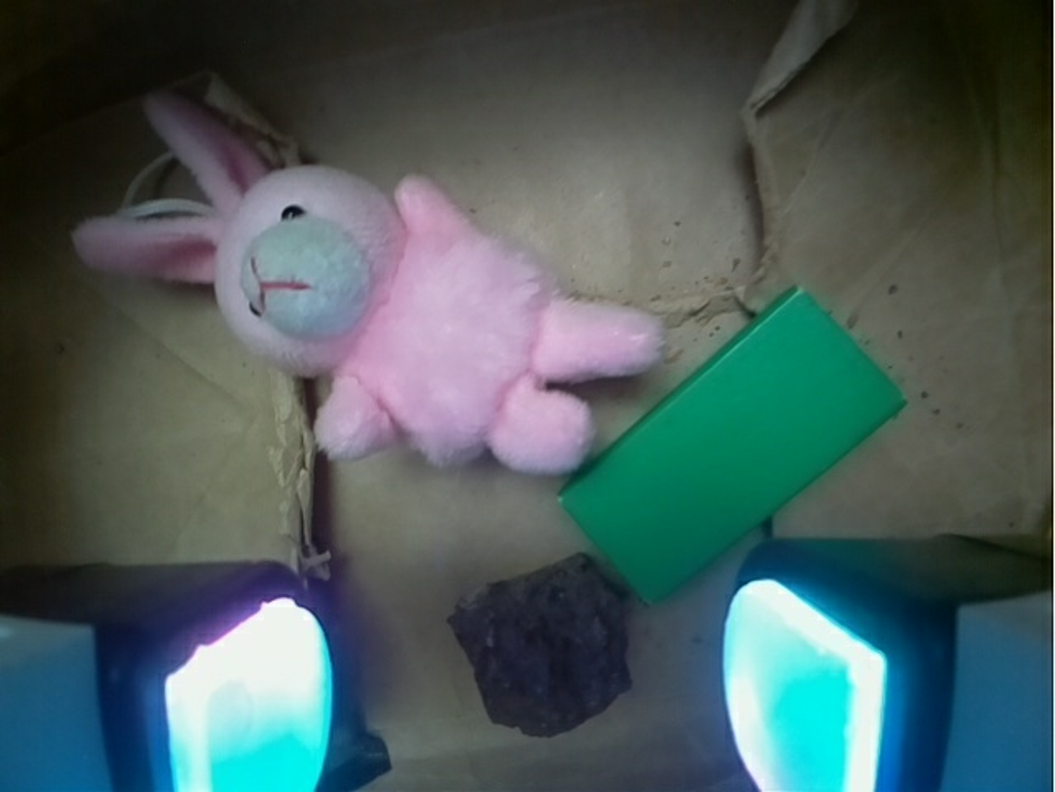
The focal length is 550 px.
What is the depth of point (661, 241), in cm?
11.7
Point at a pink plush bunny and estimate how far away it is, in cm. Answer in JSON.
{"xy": [440, 329], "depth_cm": 9.1}
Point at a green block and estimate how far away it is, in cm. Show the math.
Position in the image: (788, 395)
Endpoints: (605, 553), (854, 341)
Span in pixels = √((854 - 605)² + (553 - 341)²) = 327 px
True span ≈ 6.0 cm
Distance from the camera = focal length × true span / span in pixels = 550 × 6.0 / 327 = 10.1 cm
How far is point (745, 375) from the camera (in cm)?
9.9
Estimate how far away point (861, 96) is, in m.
0.104
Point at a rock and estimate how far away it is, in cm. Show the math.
Position in the image: (539, 634)
Endpoints: (477, 679), (627, 615)
Span in pixels = √((627 - 477)² + (679 - 615)²) = 163 px
True span ≈ 3.4 cm
Distance from the camera = focal length × true span / span in pixels = 550 × 3.4 / 163 = 11.5 cm
